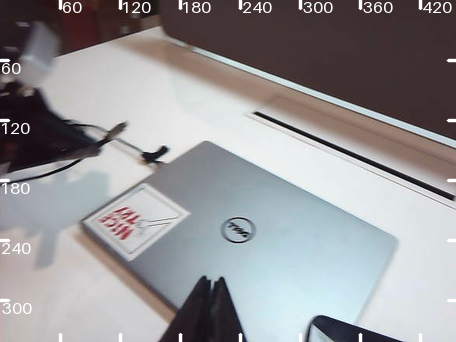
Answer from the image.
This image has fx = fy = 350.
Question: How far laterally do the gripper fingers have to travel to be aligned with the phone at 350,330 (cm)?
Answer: right by 10.3

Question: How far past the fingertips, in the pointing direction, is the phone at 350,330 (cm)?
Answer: 13.5

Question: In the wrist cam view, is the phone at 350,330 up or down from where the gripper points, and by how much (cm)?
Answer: down by 22.9

